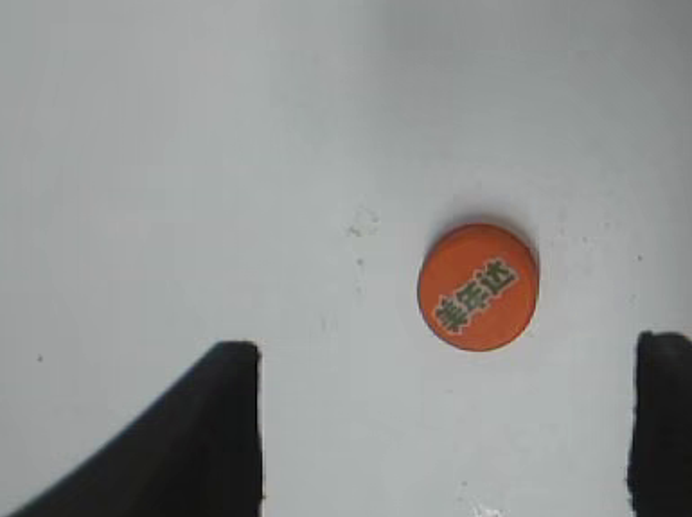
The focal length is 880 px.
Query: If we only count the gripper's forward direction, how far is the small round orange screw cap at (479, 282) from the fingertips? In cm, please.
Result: 6.9 cm
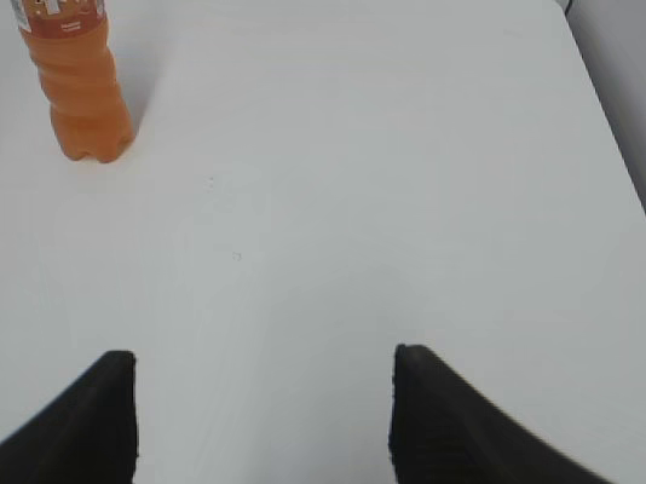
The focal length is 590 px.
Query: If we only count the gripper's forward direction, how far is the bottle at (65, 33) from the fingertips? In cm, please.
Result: 33.1 cm
